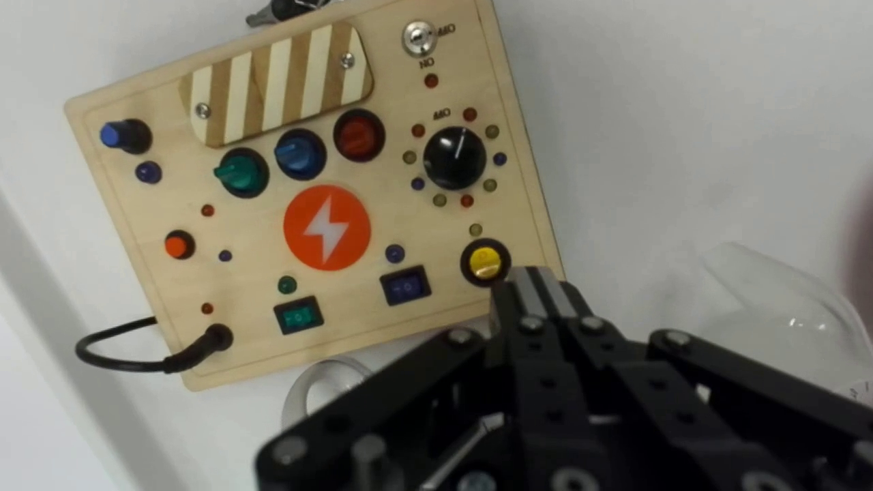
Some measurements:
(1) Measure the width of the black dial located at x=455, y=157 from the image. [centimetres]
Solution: 2.6 centimetres
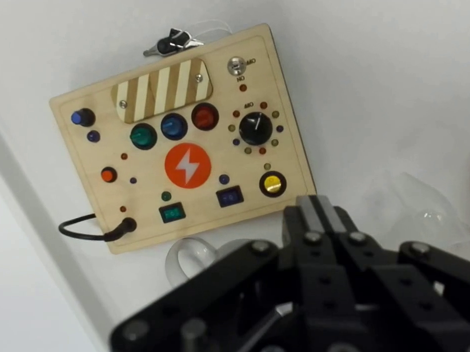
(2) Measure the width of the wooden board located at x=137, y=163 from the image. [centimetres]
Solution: 19.4 centimetres
